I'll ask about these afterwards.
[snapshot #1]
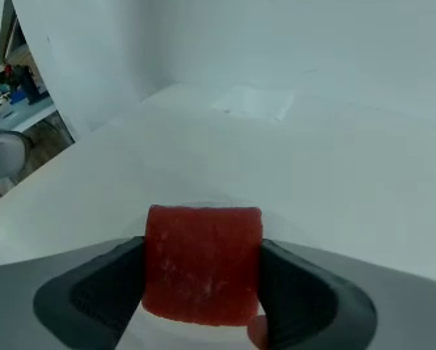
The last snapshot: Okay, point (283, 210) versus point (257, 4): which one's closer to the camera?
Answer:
point (283, 210)
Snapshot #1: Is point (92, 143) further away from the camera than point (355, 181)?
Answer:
Yes
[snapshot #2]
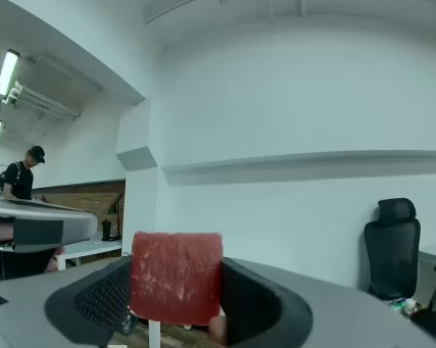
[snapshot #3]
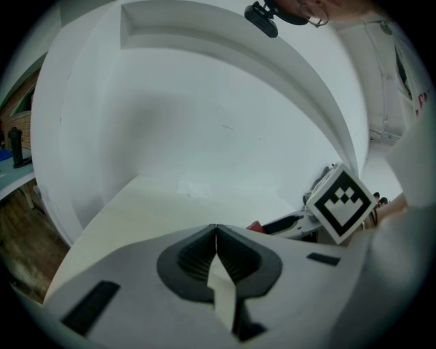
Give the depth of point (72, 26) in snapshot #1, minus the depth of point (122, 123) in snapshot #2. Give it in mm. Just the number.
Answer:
-907
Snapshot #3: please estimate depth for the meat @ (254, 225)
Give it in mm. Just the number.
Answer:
190
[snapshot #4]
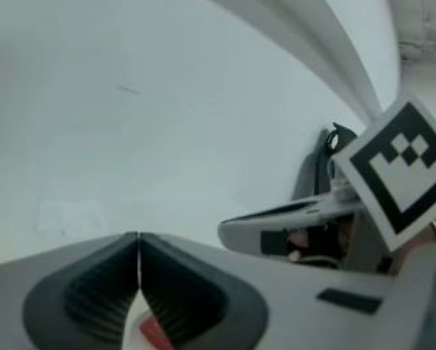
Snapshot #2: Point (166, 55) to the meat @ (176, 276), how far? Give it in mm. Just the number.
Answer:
2172
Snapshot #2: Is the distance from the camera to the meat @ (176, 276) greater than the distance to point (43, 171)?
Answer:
No
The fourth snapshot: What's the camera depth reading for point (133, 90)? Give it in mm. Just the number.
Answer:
381
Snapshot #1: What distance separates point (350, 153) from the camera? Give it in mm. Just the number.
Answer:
219
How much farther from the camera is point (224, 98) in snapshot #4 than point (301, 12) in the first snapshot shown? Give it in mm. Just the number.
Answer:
342
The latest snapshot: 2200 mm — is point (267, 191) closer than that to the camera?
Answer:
Yes
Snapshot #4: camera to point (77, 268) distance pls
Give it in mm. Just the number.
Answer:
62
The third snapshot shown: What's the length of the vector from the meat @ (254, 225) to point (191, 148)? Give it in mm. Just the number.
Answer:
352
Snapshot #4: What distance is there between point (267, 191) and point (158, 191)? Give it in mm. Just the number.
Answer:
543
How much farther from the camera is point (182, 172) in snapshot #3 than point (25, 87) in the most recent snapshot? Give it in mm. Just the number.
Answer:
199
